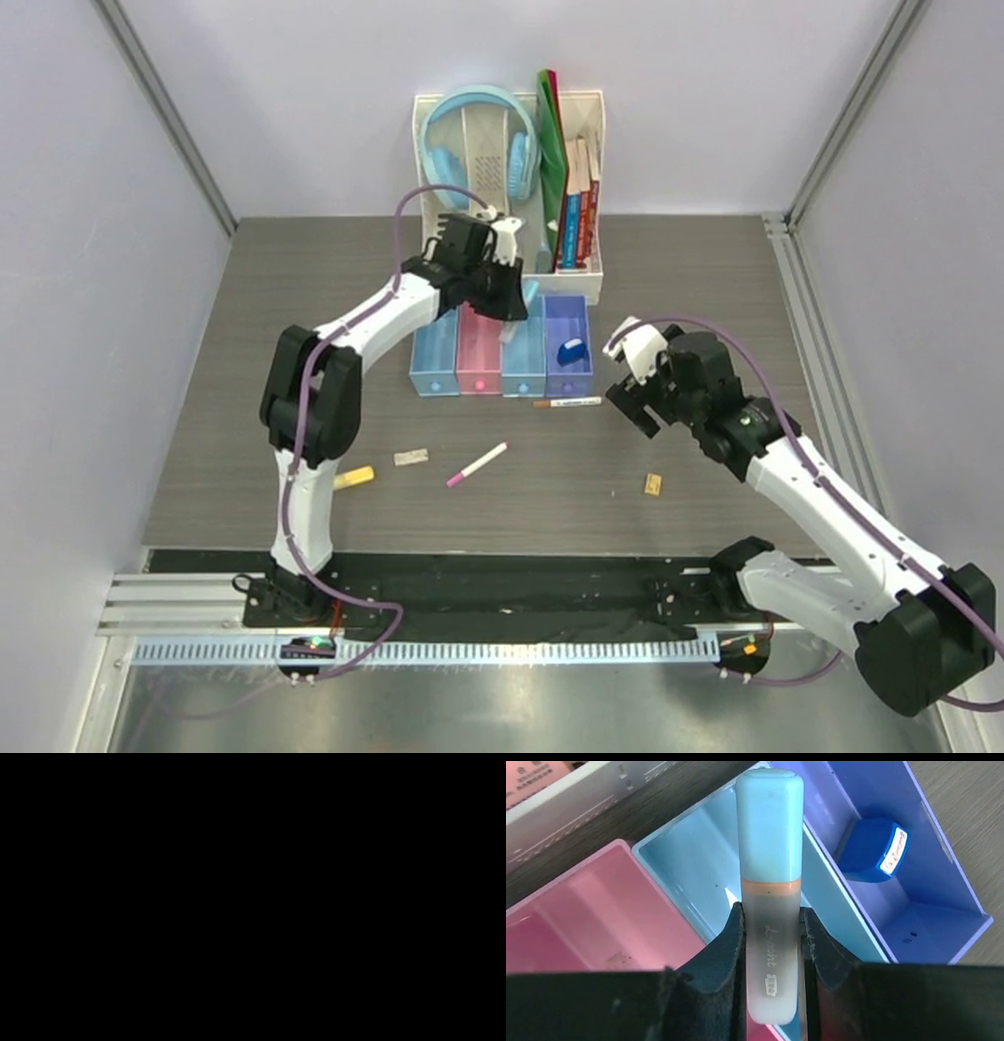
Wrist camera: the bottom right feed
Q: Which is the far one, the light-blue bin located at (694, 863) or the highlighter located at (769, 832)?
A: The light-blue bin is the farther one.
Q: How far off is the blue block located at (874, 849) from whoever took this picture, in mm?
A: Maybe 222 mm.
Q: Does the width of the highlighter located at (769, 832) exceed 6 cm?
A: No.
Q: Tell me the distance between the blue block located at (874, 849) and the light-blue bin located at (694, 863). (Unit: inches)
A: 4.7 in or so.
